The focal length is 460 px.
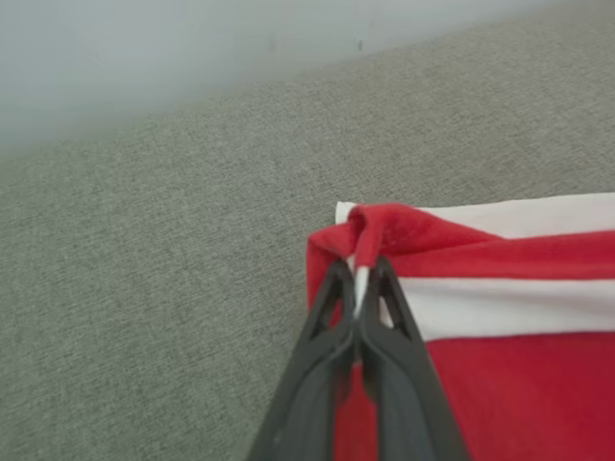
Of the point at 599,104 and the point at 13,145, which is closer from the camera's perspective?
the point at 599,104

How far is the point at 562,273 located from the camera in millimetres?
154

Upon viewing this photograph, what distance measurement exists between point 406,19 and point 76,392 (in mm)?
390

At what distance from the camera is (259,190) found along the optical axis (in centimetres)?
19.8

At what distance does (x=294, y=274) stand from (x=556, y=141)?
0.488ft

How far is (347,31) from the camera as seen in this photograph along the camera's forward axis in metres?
0.387

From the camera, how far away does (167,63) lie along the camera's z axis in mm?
343

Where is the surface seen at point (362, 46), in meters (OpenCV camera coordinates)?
(0.049, -0.168, 0.406)

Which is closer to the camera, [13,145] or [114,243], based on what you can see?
[114,243]

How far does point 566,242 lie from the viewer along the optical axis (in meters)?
0.161

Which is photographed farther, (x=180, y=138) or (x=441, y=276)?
(x=180, y=138)

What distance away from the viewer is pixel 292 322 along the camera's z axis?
0.513ft

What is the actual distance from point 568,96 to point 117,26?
288mm

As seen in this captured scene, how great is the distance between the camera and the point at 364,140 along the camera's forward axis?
218 mm

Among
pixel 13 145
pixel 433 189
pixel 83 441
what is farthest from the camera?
pixel 13 145

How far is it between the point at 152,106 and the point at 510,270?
0.305 m

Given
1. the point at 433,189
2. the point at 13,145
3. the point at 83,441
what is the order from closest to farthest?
the point at 83,441 < the point at 433,189 < the point at 13,145

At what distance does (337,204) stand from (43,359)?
11.1 centimetres

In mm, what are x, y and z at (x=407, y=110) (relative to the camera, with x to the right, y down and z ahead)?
(52, -63, 234)

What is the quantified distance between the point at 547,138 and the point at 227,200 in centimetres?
15.8

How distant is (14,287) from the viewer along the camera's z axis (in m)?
0.171

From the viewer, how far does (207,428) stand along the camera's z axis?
13.7cm

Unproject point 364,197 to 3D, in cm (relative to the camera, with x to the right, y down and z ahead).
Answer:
(2.4, -1.4, 19.3)
